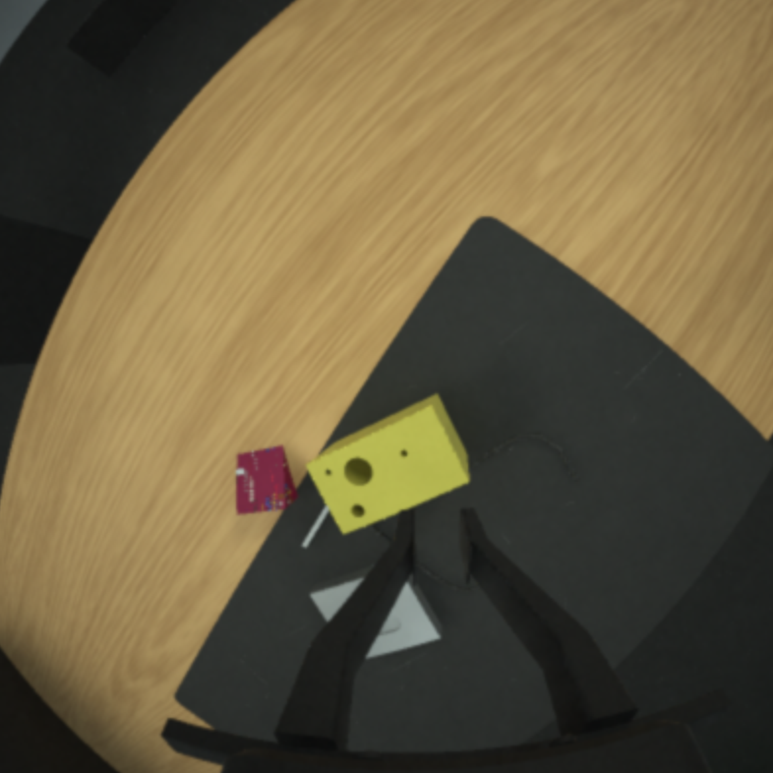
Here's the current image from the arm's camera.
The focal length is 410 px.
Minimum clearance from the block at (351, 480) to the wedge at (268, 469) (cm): 4.5
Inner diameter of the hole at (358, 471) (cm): 1.8
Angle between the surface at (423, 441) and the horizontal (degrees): 0
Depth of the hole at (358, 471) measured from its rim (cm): 2.2
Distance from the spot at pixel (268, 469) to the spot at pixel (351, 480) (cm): 10.2
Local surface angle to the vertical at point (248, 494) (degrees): 58
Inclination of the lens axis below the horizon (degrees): 79
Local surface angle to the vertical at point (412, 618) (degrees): 90
